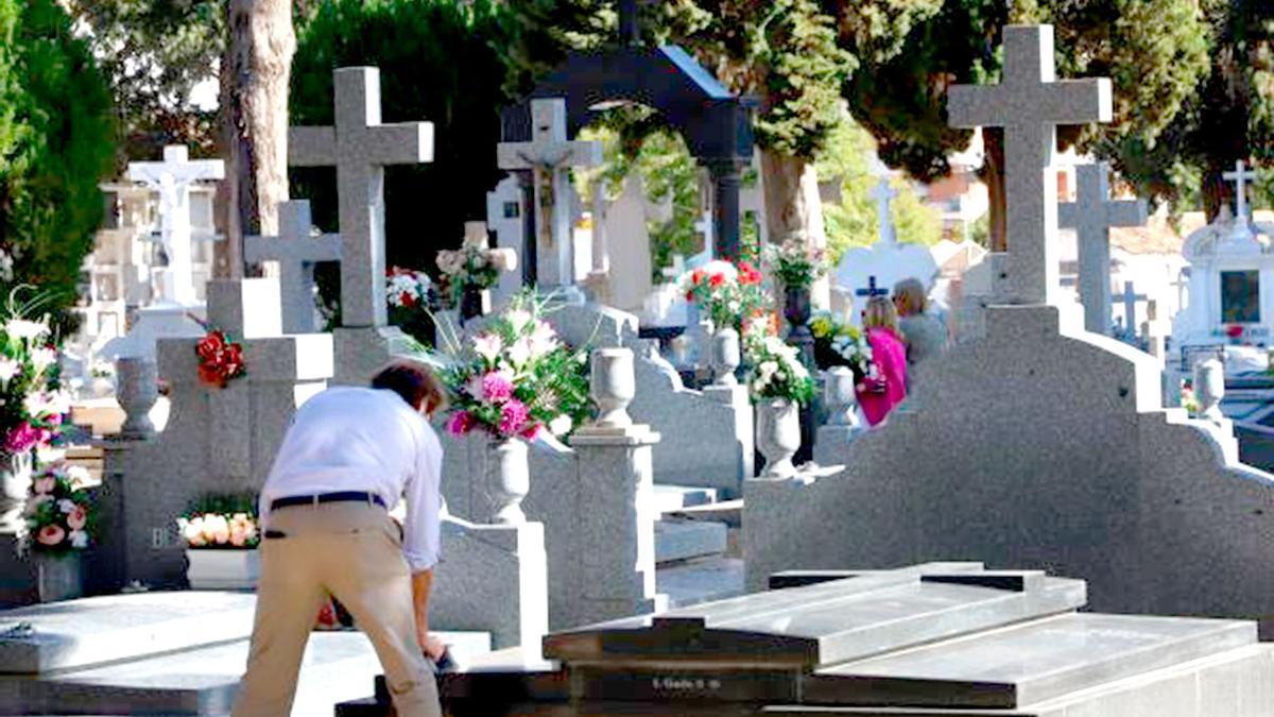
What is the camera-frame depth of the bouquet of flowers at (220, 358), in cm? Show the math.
Edge pixels: (219, 330), (219, 388)
Actual size across the line of sight ≈ 28.8 cm
Size in pixels = 388 − 330 = 58 px
Focal length ≈ 3090 px
Depth = focal length × actual size ÷ size in pixels = 3090 × 28.8 ÷ 58 = 1534.3 cm
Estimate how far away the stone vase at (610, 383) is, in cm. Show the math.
Edge pixels: (613, 347), (613, 429)
Actual size across the line of sight ≈ 38.4 cm
Size in pixels = 429 − 347 = 82 px
Depth = focal length × actual size ÷ size in pixels = 3090 × 38.4 ÷ 82 = 1447.0 cm
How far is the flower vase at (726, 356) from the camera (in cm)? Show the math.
Edge pixels: (726, 327), (726, 386)
Actual size across the line of sight ≈ 39.2 cm
Size in pixels = 386 − 327 = 59 px
Depth = focal length × actual size ÷ size in pixels = 3090 × 39.2 ÷ 59 = 2053.0 cm
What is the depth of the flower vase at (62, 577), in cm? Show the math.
Edge pixels: (59, 553), (59, 601)
Actual size across the line of sight ≈ 23.8 cm
Size in pixels = 601 − 553 = 48 px
Depth = focal length × actual size ÷ size in pixels = 3090 × 23.8 ÷ 48 = 1532.1 cm
